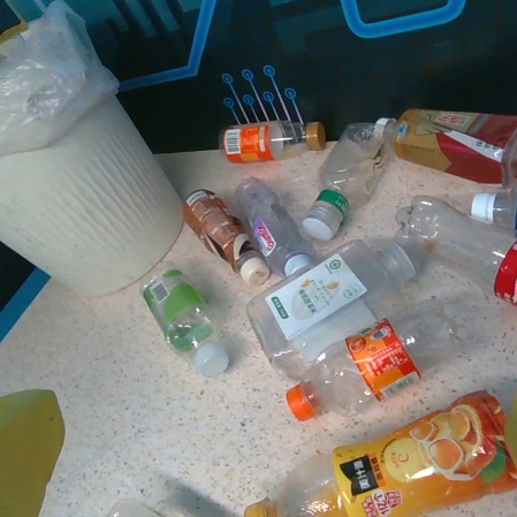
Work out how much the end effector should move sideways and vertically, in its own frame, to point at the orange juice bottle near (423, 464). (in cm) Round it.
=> 10 right; 19 down
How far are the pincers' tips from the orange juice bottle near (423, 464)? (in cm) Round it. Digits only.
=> 25
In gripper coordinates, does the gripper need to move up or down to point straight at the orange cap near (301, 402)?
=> down
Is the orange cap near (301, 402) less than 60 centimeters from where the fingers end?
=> yep
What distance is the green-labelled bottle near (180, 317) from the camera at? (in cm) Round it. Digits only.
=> 47
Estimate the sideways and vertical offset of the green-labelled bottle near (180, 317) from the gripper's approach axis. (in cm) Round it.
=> 10 left; 21 down
